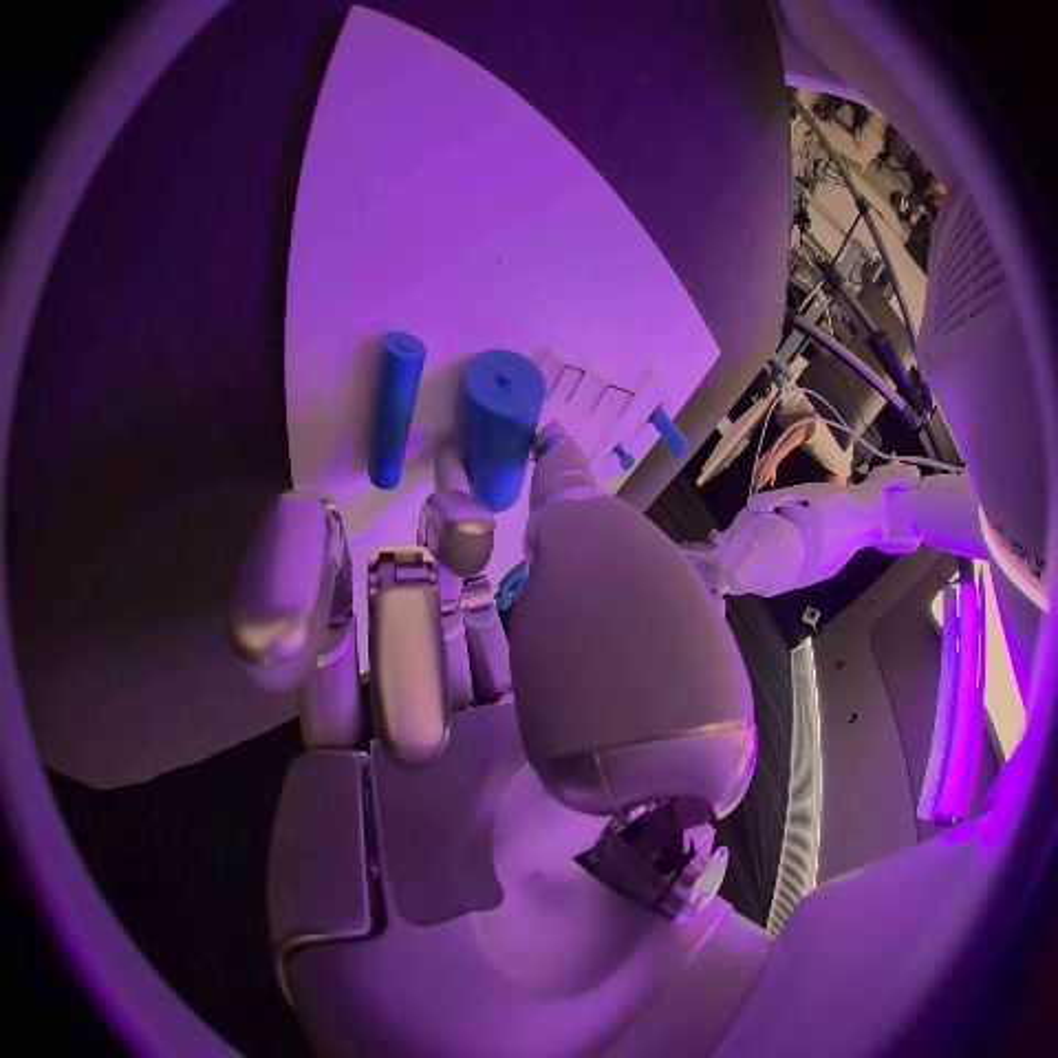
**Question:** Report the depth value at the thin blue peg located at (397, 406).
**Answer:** 91 millimetres.

